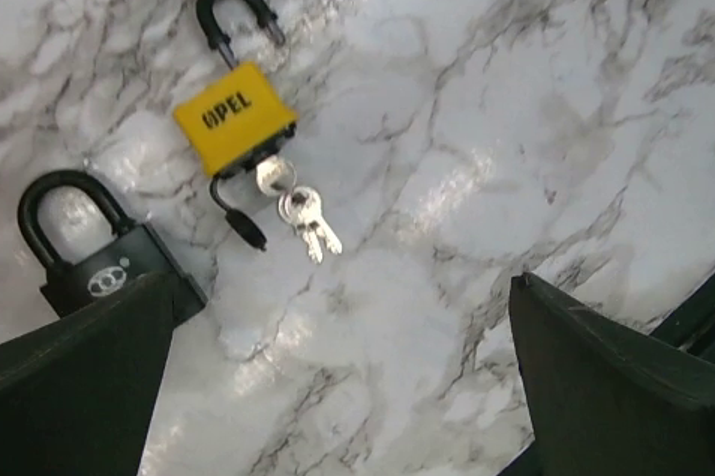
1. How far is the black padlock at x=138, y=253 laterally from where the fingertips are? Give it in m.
Left: 0.093 metres
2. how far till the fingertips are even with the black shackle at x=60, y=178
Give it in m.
0.098 metres
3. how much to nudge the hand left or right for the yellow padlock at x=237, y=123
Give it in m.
Left: 0.050 metres
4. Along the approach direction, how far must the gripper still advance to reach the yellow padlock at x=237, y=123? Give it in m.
0.113 metres
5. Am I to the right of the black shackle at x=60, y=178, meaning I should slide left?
Yes
